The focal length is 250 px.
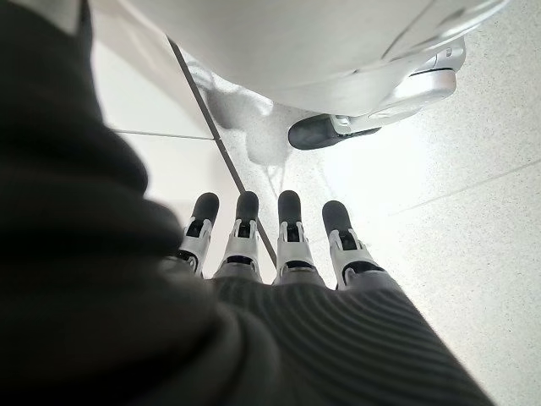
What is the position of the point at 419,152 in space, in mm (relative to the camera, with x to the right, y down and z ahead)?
(307, -93, 452)

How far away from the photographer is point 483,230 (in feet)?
1.476

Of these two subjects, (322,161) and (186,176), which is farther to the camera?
(322,161)

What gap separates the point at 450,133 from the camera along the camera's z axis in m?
0.439

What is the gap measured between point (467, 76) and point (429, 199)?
214 millimetres

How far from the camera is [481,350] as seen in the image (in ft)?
1.589

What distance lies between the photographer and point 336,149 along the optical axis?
0.494 m

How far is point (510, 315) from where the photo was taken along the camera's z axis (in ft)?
1.508

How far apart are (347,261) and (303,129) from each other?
40.8 cm

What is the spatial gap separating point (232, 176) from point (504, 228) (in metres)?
0.498

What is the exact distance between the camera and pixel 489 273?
45.8 cm

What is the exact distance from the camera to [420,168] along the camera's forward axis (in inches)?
17.90

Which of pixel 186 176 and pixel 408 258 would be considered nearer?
pixel 186 176

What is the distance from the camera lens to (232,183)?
46.5 centimetres

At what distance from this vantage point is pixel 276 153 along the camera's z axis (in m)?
0.527

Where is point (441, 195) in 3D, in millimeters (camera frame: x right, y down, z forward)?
(348, -15, 453)

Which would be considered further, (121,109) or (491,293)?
(491,293)

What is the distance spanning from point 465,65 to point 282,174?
0.358 m

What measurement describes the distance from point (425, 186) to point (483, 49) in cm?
24.0

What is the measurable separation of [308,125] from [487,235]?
37.9 cm

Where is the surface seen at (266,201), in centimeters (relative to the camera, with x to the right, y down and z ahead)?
(3.8, -0.6, 54.4)
